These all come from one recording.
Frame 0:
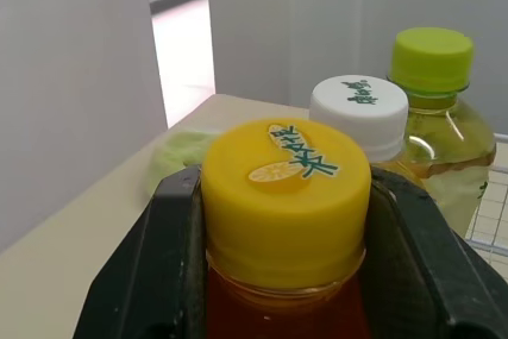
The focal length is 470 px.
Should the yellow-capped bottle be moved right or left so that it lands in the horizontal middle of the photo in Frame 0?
left
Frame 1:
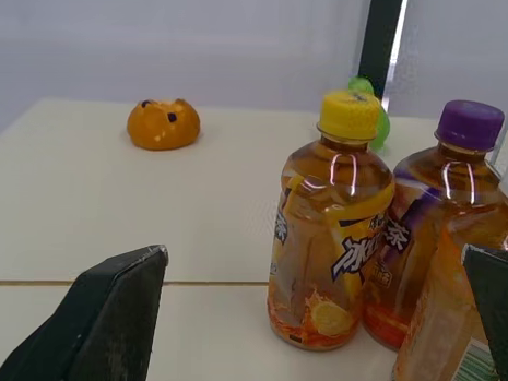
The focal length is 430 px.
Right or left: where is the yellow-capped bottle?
right
